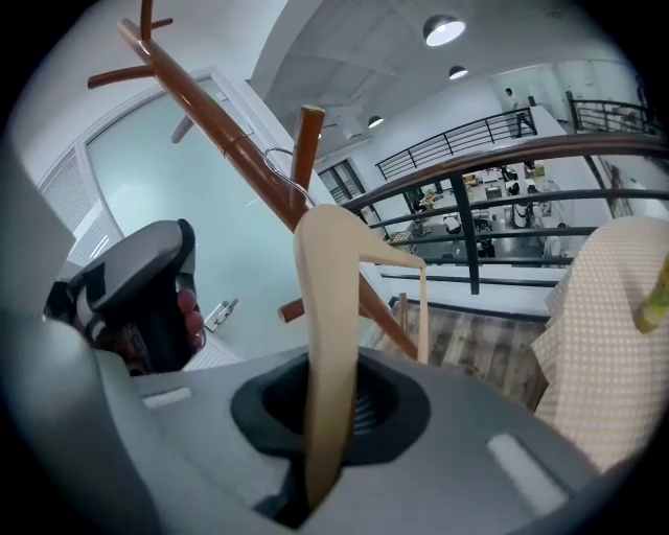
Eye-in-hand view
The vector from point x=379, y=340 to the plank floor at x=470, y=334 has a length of 728 millimetres.
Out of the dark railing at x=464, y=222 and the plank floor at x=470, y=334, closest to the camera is the dark railing.
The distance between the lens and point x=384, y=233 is 6827 millimetres.
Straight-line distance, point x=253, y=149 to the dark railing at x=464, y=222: 982 millimetres.
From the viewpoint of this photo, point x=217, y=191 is 679 millimetres away.
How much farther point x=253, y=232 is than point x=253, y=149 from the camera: 680 millimetres.
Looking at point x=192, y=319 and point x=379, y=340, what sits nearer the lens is point x=192, y=319.
